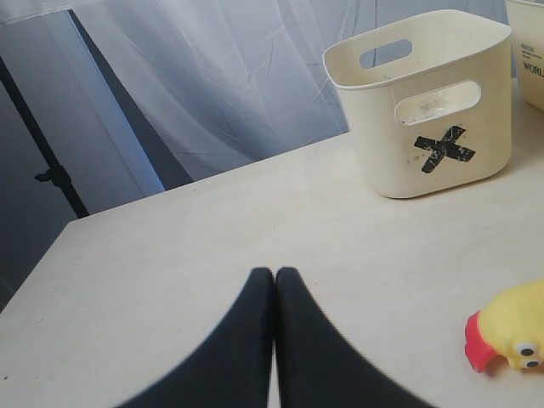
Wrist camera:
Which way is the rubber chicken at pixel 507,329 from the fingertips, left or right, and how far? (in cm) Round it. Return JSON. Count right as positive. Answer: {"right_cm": 15}
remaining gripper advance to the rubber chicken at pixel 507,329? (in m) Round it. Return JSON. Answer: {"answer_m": 0.12}
